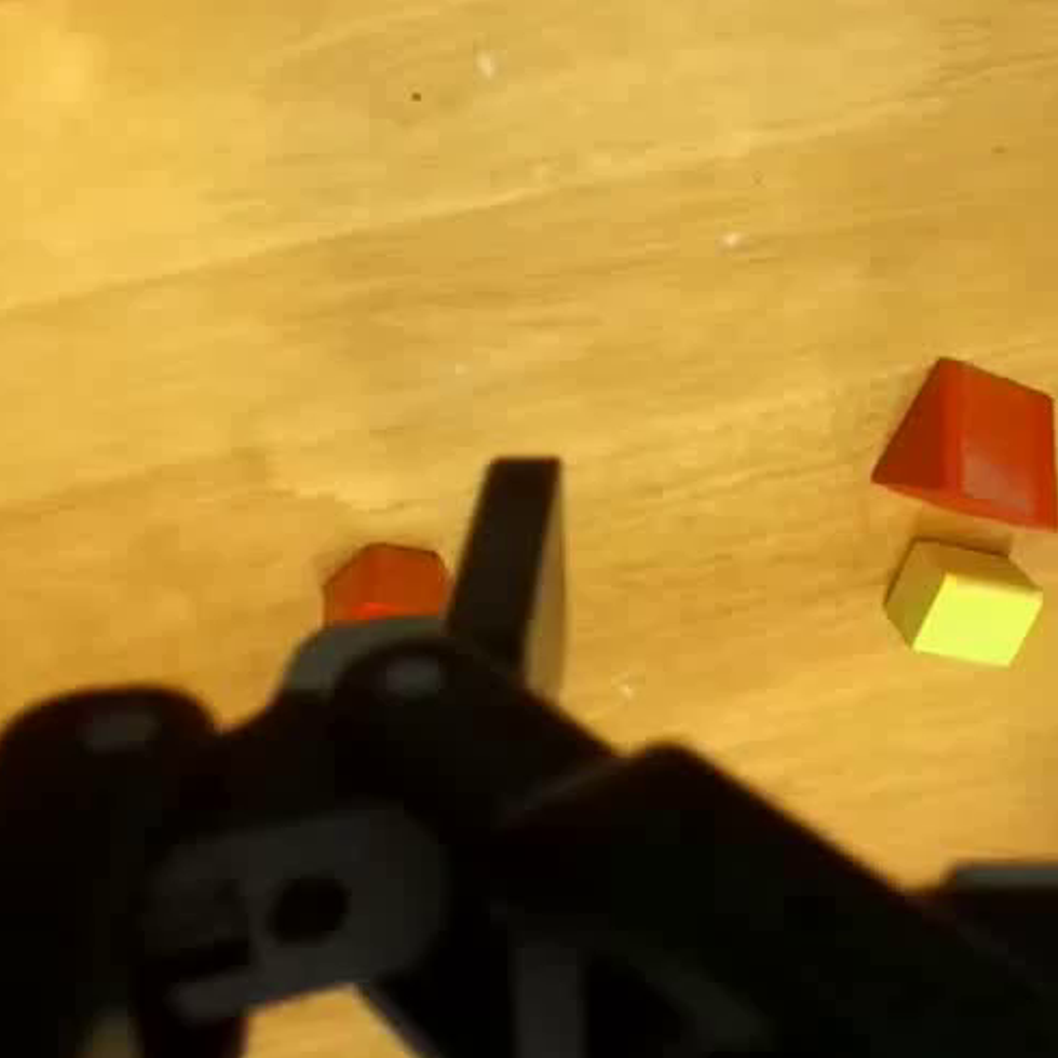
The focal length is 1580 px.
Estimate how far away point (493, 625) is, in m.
0.124
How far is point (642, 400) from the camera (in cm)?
46.0
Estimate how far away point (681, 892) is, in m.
0.085
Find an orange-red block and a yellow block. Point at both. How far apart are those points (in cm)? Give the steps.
Orange-red block: at (968, 460), depth ≈ 44.8 cm
Yellow block: at (959, 597), depth ≈ 47.5 cm
Difference across the image ≈ 4.2 cm
Depth difference = 47.5 - 44.8 = 2.7 cm
Distance = √(difference across the image² + depth difference²) = √(4.2² + 2.7²) = 5.0 cm
